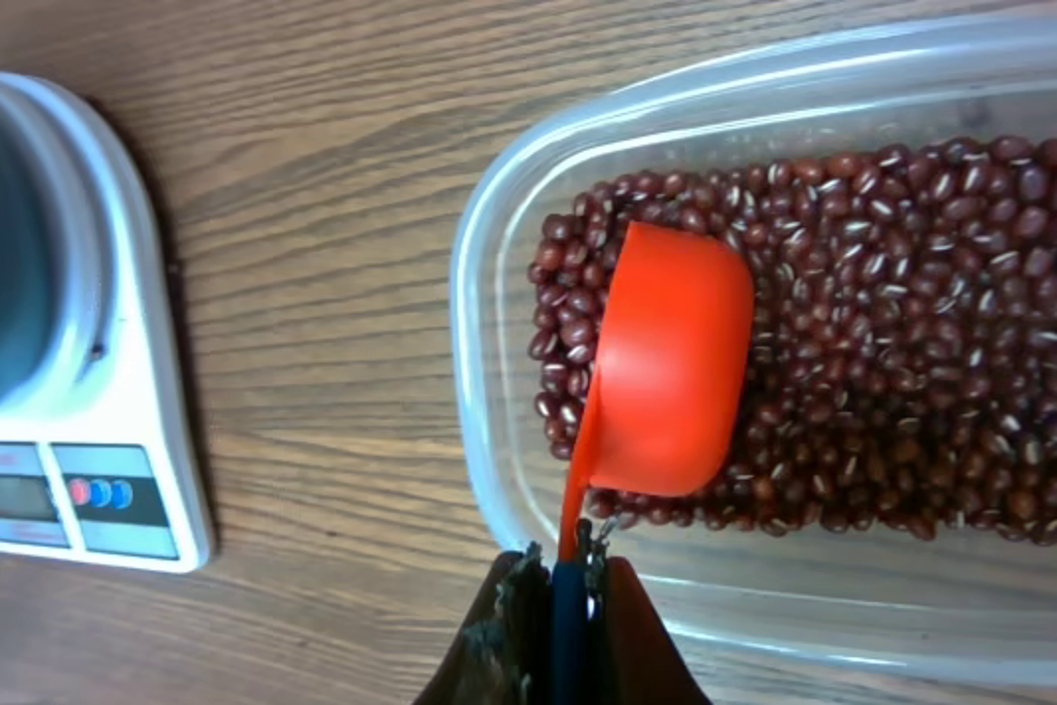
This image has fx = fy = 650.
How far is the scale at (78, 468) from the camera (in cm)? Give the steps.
Real size ≈ 20.8 cm
Edge pixels: (85, 101), (85, 561)
Size in the image = 561 − 101 = 460 px
Distance = focal length × real size / size in the image = 650 × 20.8 / 460 = 29.4 cm
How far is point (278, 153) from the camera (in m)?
0.25
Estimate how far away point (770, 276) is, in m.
0.16
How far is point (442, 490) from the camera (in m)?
0.24
